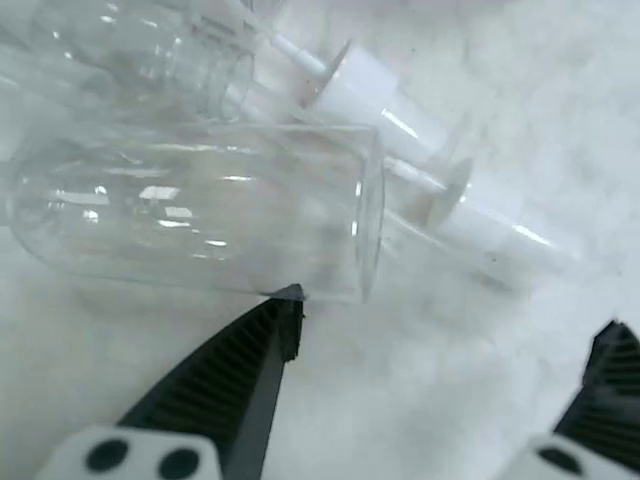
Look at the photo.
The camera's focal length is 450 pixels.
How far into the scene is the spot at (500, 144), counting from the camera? approximately 14.3 cm
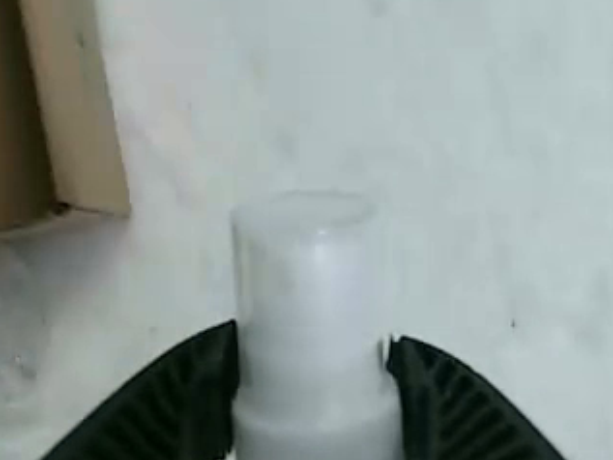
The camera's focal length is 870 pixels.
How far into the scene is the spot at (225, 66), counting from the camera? approximately 25.4 cm
